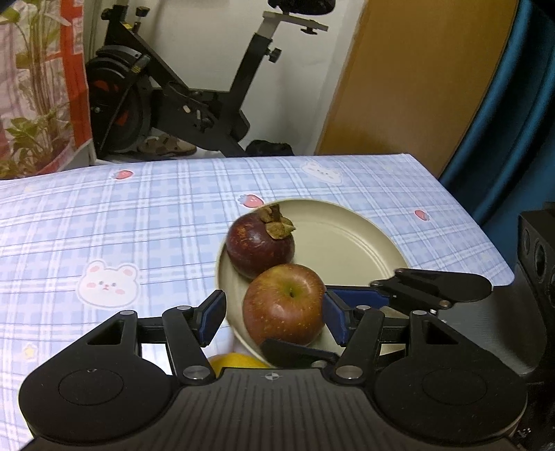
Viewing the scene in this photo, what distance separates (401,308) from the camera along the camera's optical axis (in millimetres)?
157

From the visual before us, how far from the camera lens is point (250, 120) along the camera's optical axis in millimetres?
1079

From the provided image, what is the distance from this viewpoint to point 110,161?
3.102ft

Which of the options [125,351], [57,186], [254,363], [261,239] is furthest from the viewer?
[57,186]

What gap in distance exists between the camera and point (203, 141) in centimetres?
89.3

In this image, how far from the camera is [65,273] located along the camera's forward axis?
18.6cm

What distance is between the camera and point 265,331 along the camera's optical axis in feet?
0.508

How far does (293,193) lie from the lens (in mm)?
324

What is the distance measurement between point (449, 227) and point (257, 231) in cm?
34.2

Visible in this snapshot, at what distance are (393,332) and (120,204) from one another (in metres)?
0.286

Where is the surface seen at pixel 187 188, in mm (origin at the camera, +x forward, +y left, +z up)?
(294, 101, 55)

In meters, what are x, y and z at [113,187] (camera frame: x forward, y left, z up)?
(0.273, 0.195, 0.058)

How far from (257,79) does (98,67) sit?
0.666 meters

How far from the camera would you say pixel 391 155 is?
481 millimetres

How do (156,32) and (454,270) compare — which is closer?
(454,270)

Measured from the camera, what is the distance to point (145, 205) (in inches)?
10.37

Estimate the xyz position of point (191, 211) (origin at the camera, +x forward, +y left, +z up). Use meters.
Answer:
(0.271, 0.087, 0.024)

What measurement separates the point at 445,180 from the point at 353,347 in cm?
61.4

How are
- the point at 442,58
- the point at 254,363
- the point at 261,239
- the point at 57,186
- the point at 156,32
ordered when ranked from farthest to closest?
the point at 156,32, the point at 442,58, the point at 57,186, the point at 261,239, the point at 254,363

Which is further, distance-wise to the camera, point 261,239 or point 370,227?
point 370,227

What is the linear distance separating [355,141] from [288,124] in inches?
25.66

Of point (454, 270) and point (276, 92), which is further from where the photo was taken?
point (276, 92)

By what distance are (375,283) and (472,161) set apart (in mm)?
518
